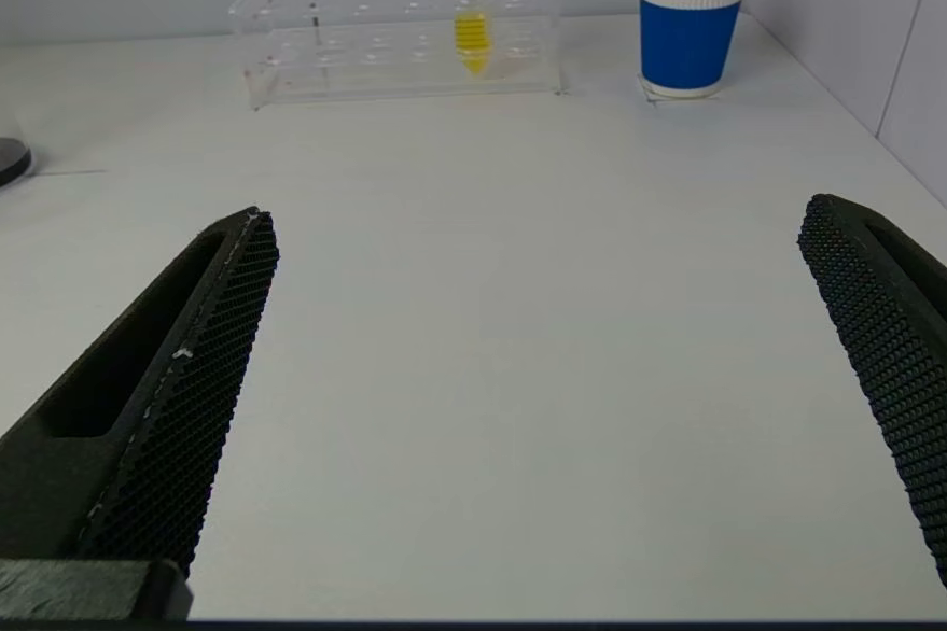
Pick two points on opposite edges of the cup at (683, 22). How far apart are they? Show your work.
Physical size ≈ 6.4 cm
Endpoints: (640, 22), (735, 22)
Apparent size = 735 − 640 = 95 px
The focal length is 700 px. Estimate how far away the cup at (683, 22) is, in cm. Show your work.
Depth = focal length × physical size ÷ apparent size = 700 × 6.4 ÷ 95 = 47.2 cm
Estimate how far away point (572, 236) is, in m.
0.38
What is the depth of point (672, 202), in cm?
40.3
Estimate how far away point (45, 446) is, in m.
0.08
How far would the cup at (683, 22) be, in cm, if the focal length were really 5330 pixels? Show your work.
Depth = focal length × physical size ÷ apparent size = 5330 × 6.4 ÷ 95 = 359.1 cm
